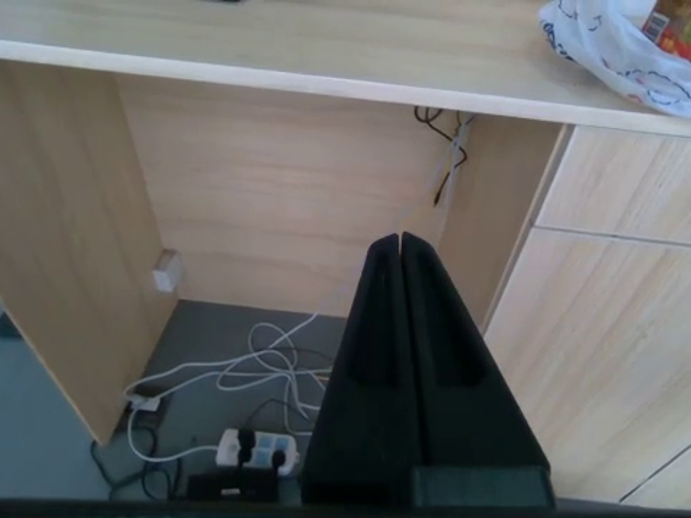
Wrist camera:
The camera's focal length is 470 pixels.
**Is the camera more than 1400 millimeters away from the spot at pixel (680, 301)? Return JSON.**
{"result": false}

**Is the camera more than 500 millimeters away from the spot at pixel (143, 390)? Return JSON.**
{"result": true}

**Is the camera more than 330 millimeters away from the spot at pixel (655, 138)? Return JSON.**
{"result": true}

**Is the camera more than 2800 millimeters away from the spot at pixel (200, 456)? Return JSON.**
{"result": false}

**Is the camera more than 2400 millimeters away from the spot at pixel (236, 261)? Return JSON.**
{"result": false}

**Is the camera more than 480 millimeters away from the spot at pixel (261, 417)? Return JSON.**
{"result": true}

